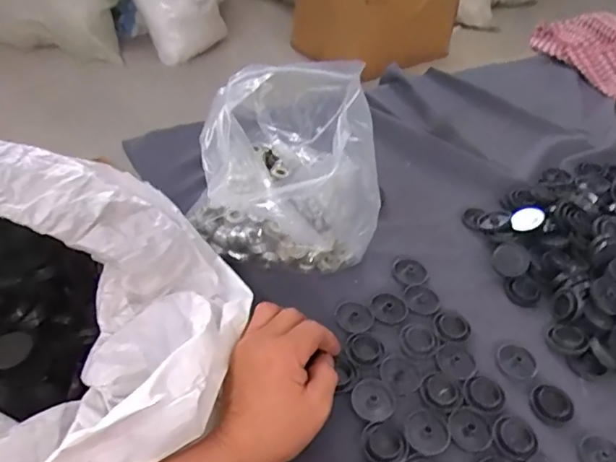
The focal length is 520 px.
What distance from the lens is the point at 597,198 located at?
56.5cm

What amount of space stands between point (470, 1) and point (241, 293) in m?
2.535

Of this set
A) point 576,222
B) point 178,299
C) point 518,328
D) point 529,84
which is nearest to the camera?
point 178,299

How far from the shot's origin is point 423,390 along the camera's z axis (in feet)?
1.372

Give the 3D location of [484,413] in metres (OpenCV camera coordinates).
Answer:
(0.138, 0.143, 0.408)

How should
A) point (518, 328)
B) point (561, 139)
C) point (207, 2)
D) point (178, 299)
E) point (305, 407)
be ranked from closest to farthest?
point (305, 407) < point (178, 299) < point (518, 328) < point (561, 139) < point (207, 2)

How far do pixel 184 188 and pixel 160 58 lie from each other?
5.407 ft

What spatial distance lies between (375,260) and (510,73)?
51.2 cm

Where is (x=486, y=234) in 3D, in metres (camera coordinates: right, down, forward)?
(0.192, 0.003, 0.561)

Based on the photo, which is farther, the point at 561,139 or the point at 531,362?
the point at 561,139

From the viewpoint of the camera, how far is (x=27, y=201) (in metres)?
0.373

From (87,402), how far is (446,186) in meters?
0.447

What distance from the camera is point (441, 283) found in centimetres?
50.8

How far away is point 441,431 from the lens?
395mm

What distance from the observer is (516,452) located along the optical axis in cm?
38.8

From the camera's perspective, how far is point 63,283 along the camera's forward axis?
1.562ft

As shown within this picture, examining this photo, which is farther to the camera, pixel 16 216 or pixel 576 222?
pixel 576 222

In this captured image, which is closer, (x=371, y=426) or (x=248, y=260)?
(x=371, y=426)

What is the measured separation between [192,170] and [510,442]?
415mm

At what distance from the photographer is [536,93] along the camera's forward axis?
0.822 metres

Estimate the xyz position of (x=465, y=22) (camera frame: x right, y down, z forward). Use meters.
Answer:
(0.771, -1.019, 2.558)

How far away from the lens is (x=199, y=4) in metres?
1.982

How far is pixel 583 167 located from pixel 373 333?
15.80 inches
